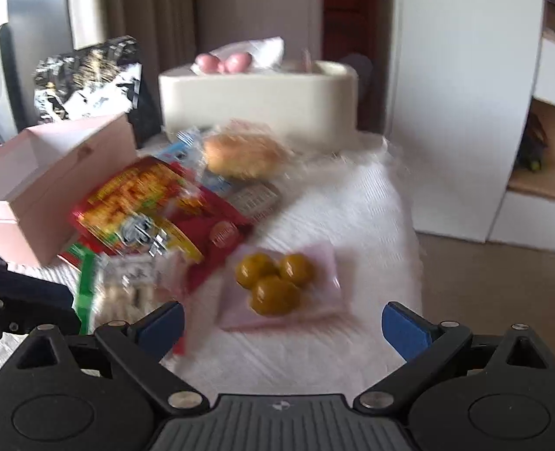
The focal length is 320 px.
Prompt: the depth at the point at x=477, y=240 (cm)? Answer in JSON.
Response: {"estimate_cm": 101.6}

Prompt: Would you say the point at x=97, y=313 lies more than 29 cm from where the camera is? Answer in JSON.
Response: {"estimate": false}

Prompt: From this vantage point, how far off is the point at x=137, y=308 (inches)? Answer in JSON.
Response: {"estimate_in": 6.8}

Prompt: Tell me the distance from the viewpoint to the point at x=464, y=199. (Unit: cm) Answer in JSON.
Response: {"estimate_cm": 94.6}

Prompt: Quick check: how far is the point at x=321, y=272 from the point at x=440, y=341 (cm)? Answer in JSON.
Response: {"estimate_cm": 13.0}

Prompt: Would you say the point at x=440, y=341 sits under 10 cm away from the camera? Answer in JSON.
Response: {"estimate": true}

